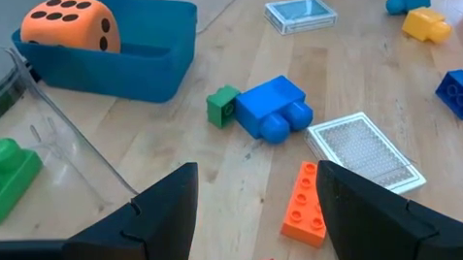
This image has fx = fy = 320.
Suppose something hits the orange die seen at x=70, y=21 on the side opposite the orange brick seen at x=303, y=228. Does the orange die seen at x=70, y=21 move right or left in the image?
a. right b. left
a. right
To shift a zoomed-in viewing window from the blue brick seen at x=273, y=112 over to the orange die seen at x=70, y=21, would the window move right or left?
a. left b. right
a. left
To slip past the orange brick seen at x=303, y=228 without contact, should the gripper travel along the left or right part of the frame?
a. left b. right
a. left
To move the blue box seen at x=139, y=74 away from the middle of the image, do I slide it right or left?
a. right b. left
b. left
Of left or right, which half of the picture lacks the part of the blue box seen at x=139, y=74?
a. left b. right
b. right
